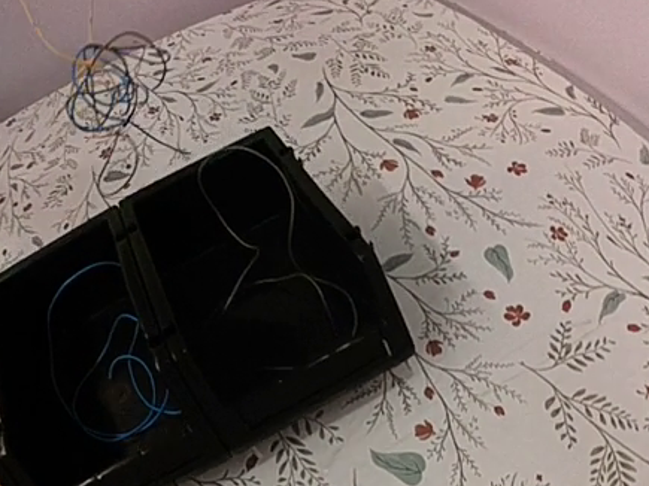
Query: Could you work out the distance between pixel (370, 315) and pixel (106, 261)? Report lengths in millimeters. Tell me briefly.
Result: About 189 millimeters, straight-line.
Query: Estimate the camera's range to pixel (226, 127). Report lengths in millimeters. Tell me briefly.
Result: Looks like 499 millimeters.
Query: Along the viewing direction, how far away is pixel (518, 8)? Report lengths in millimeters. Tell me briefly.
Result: 533 millimeters from the camera.
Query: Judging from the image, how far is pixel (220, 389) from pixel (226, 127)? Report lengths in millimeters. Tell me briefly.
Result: Best guess: 283 millimeters.
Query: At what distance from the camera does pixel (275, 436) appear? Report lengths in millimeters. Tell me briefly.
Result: I'd say 293 millimeters.
